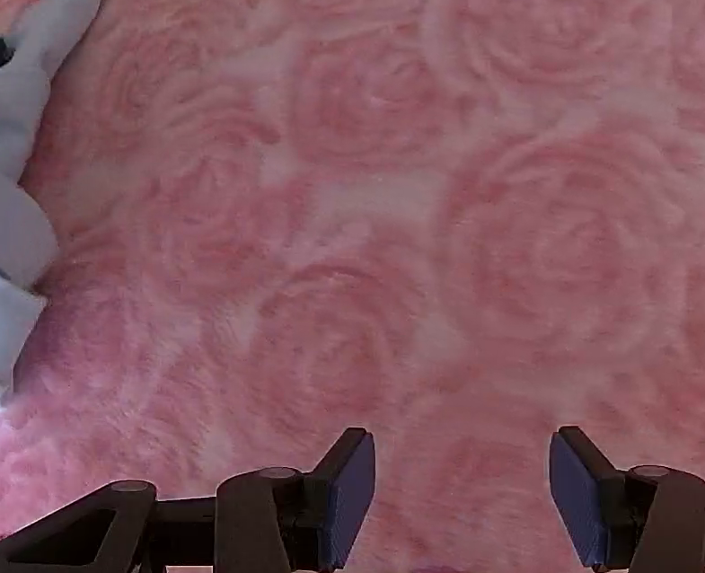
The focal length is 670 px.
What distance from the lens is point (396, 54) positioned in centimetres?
35.5

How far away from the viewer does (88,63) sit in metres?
0.44

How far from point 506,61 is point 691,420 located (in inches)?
7.99

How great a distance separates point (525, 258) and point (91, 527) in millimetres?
250

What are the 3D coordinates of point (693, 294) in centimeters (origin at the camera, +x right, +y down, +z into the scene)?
(15.0, 0.4, 27.1)

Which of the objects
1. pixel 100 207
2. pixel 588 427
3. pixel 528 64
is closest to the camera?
pixel 588 427

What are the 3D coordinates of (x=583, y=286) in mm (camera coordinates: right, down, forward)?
(103, 0, 289)

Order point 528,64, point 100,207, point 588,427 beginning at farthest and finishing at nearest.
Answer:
1. point 100,207
2. point 528,64
3. point 588,427

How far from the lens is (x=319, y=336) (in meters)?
0.32

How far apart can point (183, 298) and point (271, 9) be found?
0.620 ft

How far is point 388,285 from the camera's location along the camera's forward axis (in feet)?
1.04

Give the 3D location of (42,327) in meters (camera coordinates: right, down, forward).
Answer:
(-0.192, 0.025, 0.383)

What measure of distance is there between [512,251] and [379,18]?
6.45 inches

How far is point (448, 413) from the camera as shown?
11.39 inches

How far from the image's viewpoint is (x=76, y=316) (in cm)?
37.5

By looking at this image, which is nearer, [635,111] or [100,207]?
[635,111]

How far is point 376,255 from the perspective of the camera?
323mm

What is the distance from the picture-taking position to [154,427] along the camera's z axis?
0.33 m

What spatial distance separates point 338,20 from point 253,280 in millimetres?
163

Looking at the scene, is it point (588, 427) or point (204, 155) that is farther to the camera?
point (204, 155)

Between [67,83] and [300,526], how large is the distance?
1.440ft

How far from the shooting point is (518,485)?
0.27 meters
